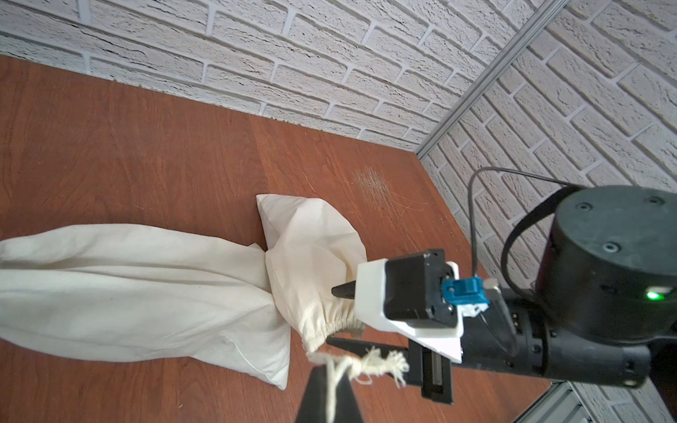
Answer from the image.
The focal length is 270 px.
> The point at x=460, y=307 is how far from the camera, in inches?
The point at x=460, y=307 sits about 5.6 in away.
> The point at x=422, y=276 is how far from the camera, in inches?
The point at x=422, y=276 sits about 5.2 in away.
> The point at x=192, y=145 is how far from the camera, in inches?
The point at x=192, y=145 sits about 18.2 in away.
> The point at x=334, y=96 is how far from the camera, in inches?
The point at x=334, y=96 sits about 26.6 in away.
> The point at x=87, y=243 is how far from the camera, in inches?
The point at x=87, y=243 sits about 8.9 in away.
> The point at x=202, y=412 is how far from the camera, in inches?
The point at x=202, y=412 sits about 10.7 in away.
